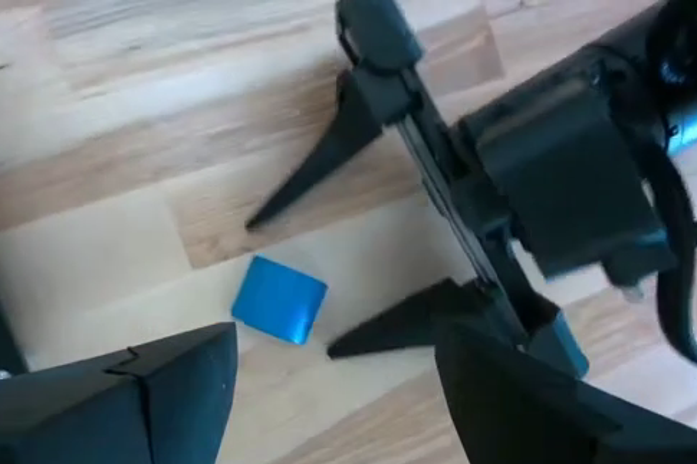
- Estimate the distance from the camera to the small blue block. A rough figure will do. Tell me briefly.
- Somewhere near 21 cm.
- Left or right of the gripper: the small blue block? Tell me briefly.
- Left, I think.
